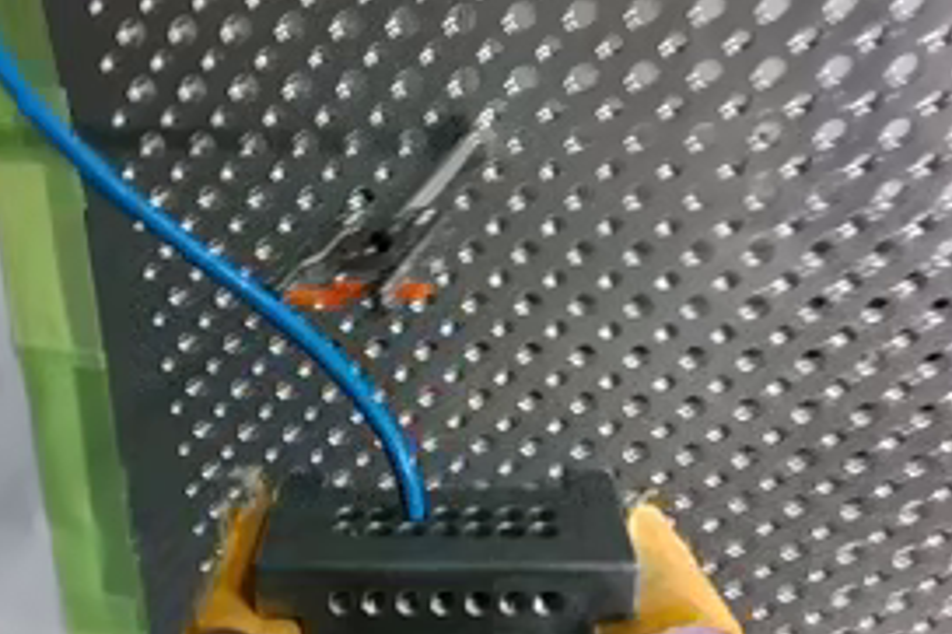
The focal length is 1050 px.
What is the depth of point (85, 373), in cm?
44.8
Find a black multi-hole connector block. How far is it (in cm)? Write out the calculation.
Pixel: (509, 572)
Edges: (256, 565), (634, 560)
Size in pixels = √((634 - 256)² + (565 - 560)²) = 378 px
Actual size ≈ 4.0 cm
Depth = focal length × actual size / size in pixels = 1050 × 4.0 / 378 = 11.1 cm
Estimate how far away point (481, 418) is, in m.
0.416
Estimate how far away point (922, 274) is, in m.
0.357
